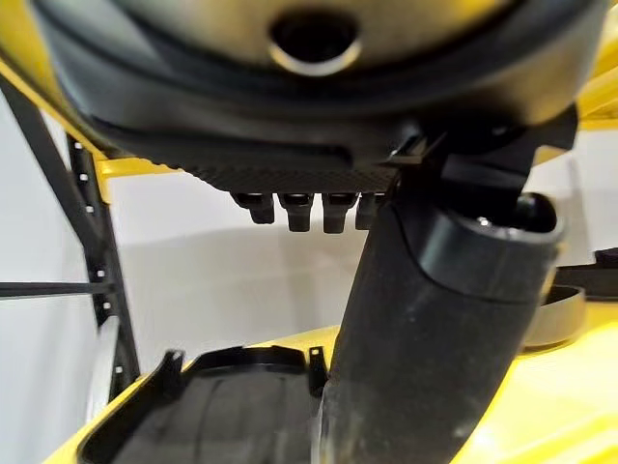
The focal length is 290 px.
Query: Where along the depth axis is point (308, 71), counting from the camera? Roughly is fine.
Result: ~0.05m
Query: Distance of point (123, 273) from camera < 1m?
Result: Yes
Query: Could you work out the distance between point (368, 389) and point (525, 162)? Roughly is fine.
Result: ~0.07m
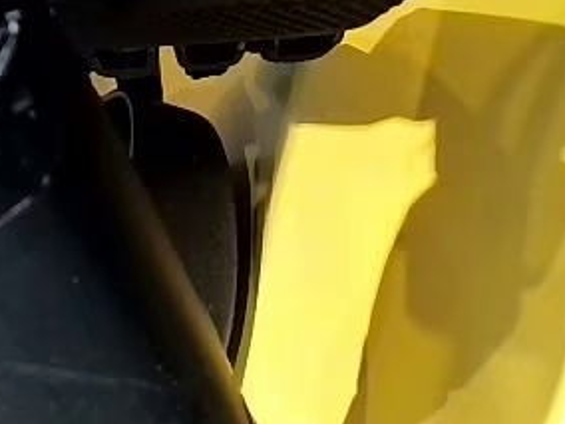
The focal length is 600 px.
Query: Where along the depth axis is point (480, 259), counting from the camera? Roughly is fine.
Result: ~0.13m
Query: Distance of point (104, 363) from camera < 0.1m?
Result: Yes
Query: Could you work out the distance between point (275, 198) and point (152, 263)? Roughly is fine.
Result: ~0.12m
